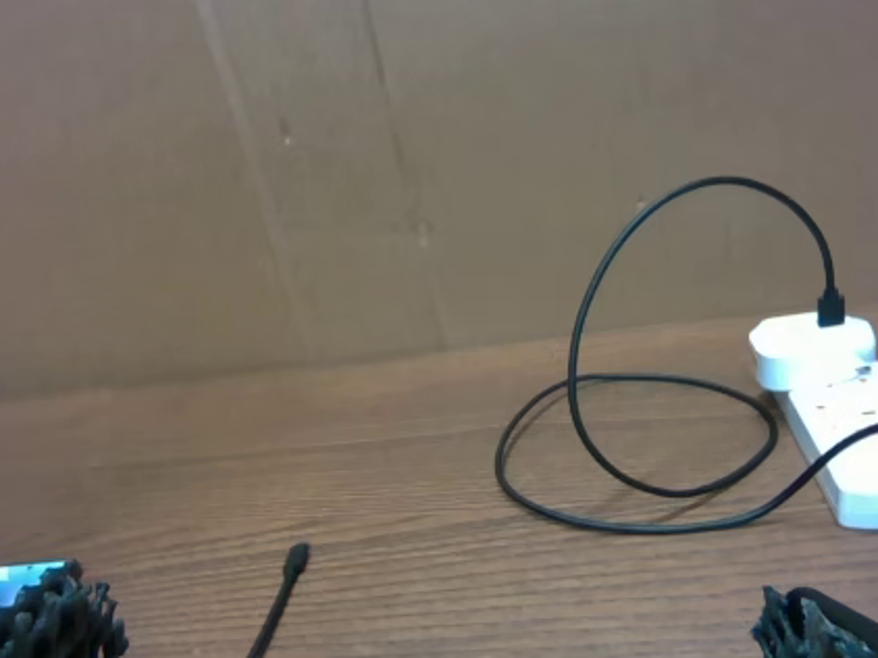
(1) how far left or right do the fingers have to go to be in line with the white plug adapter near (822,373)
Use a full sentence.
Solution: Centering the tool tip on the white plug adapter near (822,373) calls for a sideways translation of 22.5cm right.
(2) Given the gripper's current pointing direction, how far ahead of the fingertips is the white plug adapter near (822,373)? Use a full sentence.
Solution: Ignoring sideways offset, the white plug adapter near (822,373) is ahead of the fingertips along the gripper's axis by 30.1cm.
